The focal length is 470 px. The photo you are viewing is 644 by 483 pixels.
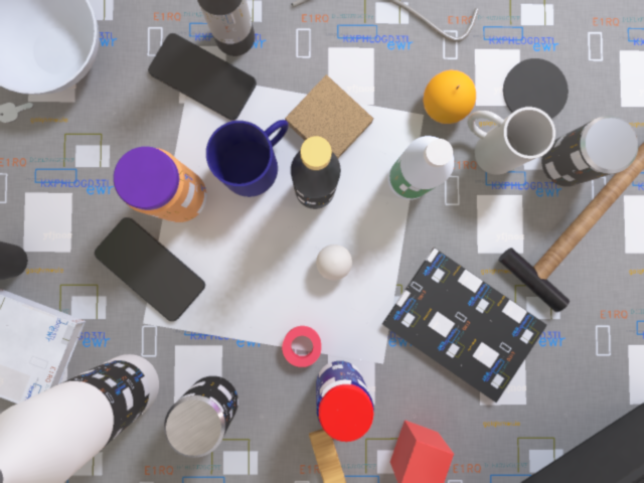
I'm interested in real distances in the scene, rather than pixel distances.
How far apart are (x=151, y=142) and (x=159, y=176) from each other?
178 millimetres

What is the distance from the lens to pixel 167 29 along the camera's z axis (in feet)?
2.295

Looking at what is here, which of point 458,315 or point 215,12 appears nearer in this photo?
point 215,12

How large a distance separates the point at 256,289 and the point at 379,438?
0.915 feet

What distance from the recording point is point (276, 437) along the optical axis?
67.4 centimetres

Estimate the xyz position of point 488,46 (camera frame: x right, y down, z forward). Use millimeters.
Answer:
(251, -293, 708)

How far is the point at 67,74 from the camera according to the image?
68.8 centimetres

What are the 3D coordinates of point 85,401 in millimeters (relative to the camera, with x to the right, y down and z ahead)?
(-244, 165, 484)

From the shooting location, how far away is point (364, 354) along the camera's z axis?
68.2 centimetres

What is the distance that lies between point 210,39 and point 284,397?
1.765 feet

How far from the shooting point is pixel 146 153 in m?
0.542

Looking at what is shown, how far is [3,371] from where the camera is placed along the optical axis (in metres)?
0.644

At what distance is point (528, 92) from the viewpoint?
702 mm

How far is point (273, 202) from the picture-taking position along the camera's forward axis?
69.0 cm

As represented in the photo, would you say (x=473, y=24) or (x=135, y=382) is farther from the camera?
(x=473, y=24)

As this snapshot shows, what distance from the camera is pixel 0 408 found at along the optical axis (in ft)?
2.194

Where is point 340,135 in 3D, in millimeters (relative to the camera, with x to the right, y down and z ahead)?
(27, -152, 673)

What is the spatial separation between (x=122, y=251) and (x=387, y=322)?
0.394 metres

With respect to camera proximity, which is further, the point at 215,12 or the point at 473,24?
the point at 473,24

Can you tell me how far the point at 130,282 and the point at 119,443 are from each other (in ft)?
0.753

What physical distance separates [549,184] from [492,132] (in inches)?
5.52
